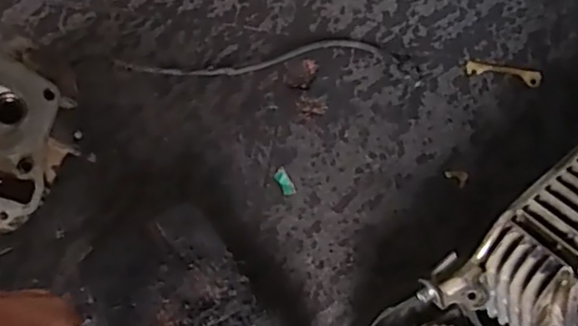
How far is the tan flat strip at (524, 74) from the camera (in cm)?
61.3
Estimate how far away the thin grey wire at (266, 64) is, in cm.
60.5
